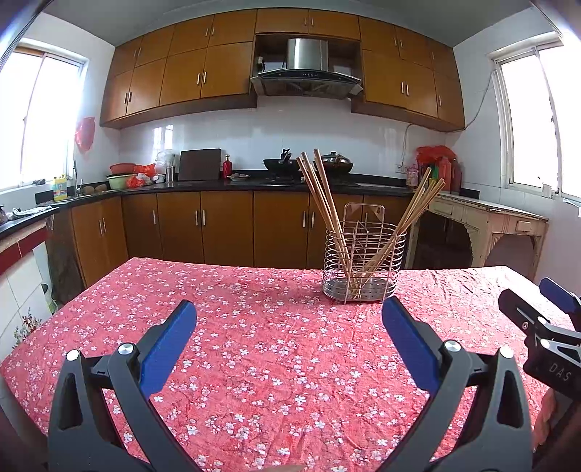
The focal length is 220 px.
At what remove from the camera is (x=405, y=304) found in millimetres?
363

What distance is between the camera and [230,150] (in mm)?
1887

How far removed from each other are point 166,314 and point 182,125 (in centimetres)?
210.3

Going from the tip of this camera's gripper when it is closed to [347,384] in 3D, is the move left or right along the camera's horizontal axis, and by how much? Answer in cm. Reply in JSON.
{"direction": "right", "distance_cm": 6.5}

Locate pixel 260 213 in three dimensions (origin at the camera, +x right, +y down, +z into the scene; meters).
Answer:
(-0.195, -0.151, 1.478)

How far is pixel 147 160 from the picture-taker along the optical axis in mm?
1881

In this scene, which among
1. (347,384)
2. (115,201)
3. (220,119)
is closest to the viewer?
(347,384)

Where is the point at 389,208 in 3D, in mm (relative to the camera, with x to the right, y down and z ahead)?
(704, -195, 1476)

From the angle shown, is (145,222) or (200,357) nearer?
(200,357)

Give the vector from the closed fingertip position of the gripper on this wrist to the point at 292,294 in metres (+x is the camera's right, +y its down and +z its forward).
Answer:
(0.006, 0.072, 0.273)

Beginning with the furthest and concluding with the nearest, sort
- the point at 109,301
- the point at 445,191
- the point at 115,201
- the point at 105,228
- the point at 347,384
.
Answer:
the point at 445,191
the point at 115,201
the point at 105,228
the point at 109,301
the point at 347,384

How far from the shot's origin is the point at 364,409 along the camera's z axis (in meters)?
0.168

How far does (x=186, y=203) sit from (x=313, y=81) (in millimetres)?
1306

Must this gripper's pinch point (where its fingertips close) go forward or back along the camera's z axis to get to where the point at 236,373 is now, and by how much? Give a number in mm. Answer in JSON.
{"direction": "forward", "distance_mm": 88}

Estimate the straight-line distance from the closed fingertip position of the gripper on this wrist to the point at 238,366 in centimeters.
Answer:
16.7

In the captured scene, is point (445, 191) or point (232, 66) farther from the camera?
point (445, 191)

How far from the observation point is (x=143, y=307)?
310mm

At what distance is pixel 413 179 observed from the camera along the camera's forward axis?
1851 millimetres

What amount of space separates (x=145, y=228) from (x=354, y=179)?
1839 millimetres

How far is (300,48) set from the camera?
4.436 feet

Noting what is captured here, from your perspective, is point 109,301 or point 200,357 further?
point 109,301

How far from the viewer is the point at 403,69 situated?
1.339 m

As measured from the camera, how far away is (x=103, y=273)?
1.216m

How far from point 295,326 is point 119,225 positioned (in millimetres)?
1787

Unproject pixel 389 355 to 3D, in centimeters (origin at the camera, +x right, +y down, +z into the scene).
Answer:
(13.1, 15.7, 24.5)

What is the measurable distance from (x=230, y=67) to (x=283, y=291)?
5.812 feet

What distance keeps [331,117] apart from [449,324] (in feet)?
6.432
